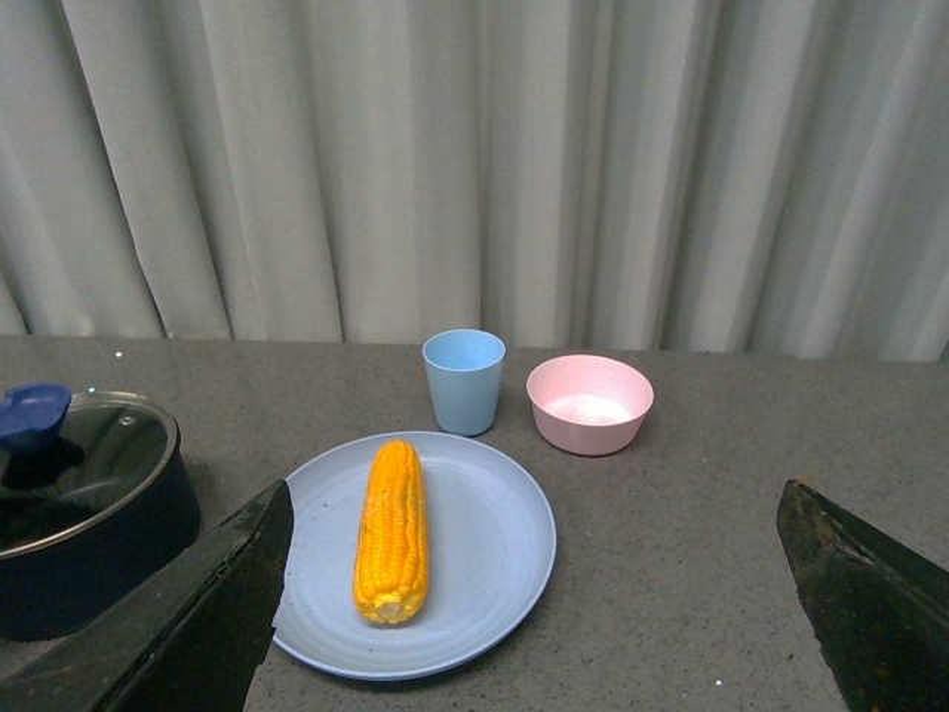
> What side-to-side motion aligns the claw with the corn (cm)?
Looks like 6.3 cm to the left.
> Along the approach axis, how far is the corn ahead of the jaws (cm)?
About 18.3 cm, forward only.
